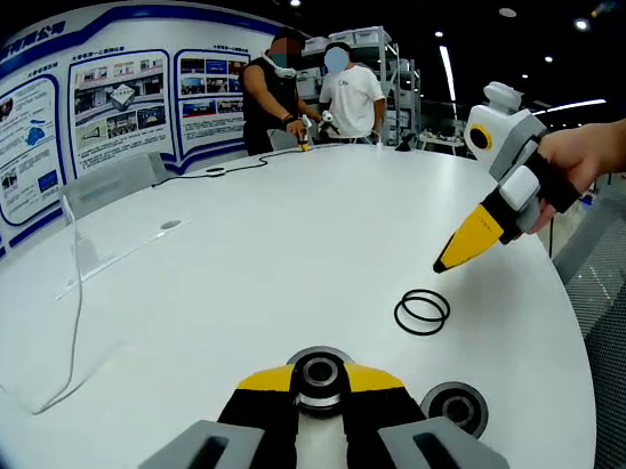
the spot at pixel (504,150) depth from viewpoint - 15.7 cm
the spot at pixel (388,336)/the spot at pixel (298,186) closer to camera - The spot at pixel (388,336)
measured depth of the spot at pixel (274,191) - 51.6 cm
sensor-to-spot at pixel (269,154) distance - 118.4 cm
closest to lens, the spot at pixel (319,71) or the spot at pixel (466,296) - The spot at pixel (466,296)
point-to-point distance the spot at pixel (504,150)–the spot at pixel (298,186) - 43.1 cm
